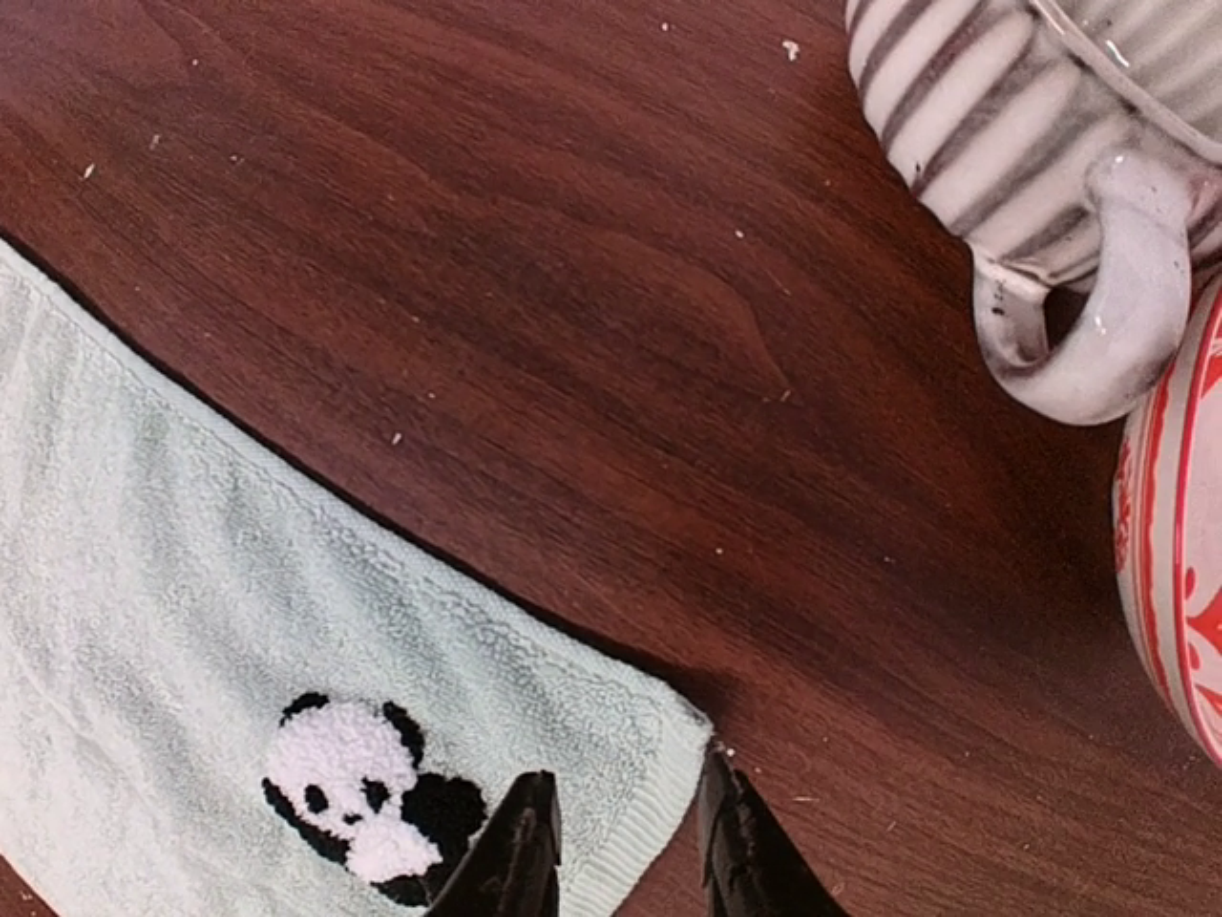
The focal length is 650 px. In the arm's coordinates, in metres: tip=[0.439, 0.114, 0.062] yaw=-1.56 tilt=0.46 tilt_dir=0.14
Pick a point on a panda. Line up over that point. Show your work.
Panda: pixel (346, 782)
Spot straight below the gripper: (643, 707)
Error right in the image: about -0.075 m
Error up in the image: about -0.025 m
Image right, in the arm's axes = (cos(yaw), sin(yaw)) = (cos(-1.56), sin(-1.56)) = (0.011, -1.000)
Image up, in the arm's axes = (-sin(yaw), cos(yaw)) = (1.000, 0.011)
Move = error right * image right + error up * image up = -0.075 * (0.011, -1.000) + (-0.025) * (1.000, 0.011) = (-0.026, 0.075) m
New position = tip + move = (0.439, 0.114) + (-0.026, 0.075) = (0.413, 0.189) m
Length of the move = sqrt((-0.026)^2 + 0.075^2) = 0.079 m
Lined up before moving (within 0.02 m)? 0.079 >= 0.02, so no
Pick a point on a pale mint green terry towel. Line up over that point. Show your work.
Pale mint green terry towel: pixel (270, 715)
Spot straight below the gripper: (643, 707)
Error right in the image: about -0.097 m
Error up in the image: about -0.010 m
Image right, in the arm's axes = (cos(yaw), sin(yaw)) = (cos(-1.56), sin(-1.56)) = (0.011, -1.000)
Image up, in the arm's axes = (-sin(yaw), cos(yaw)) = (1.000, 0.011)
Move = error right * image right + error up * image up = -0.097 * (0.011, -1.000) + (-0.010) * (1.000, 0.011) = (-0.011, 0.097) m
New position = tip + move = (0.439, 0.114) + (-0.011, 0.097) = (0.428, 0.211) m
Length of the move = sqrt((-0.011)^2 + 0.097^2) = 0.098 m
Lined up before moving (within 0.02 m)? 0.098 >= 0.02, so no
